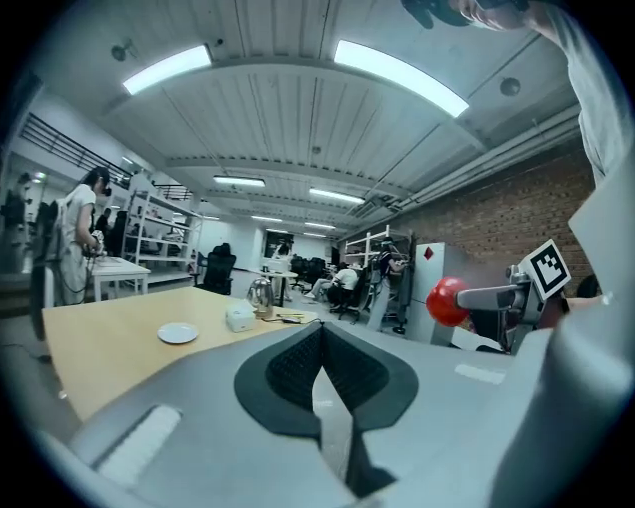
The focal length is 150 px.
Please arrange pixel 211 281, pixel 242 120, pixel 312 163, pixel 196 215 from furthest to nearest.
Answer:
1. pixel 196 215
2. pixel 312 163
3. pixel 211 281
4. pixel 242 120

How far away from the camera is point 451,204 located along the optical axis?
77.52 inches

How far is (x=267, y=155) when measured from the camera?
239.0 centimetres

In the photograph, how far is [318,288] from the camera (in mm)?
3590

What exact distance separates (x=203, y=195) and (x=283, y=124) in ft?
12.484

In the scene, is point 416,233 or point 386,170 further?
point 416,233

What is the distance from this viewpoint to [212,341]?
1.415 feet

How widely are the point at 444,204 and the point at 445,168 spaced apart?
631mm

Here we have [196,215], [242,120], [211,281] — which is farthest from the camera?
[196,215]

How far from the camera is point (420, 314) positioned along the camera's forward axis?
6.036 ft

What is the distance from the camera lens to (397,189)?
2.862 m

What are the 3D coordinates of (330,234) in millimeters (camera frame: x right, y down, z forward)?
(458, -689, 5234)

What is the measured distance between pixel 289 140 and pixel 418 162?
212.9 centimetres

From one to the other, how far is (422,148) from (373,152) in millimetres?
751

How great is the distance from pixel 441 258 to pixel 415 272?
0.501 meters

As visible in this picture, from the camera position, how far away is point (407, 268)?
2332 millimetres

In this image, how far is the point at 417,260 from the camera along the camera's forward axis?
6.760ft

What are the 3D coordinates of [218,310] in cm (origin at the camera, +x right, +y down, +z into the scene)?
(-52.5, 30.4, 69.2)

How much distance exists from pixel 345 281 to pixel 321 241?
278.2cm

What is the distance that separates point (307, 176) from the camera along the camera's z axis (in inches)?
106.53

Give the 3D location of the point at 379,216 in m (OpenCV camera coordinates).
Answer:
(1.826, -1.101, 4.161)

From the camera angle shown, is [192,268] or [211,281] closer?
[211,281]
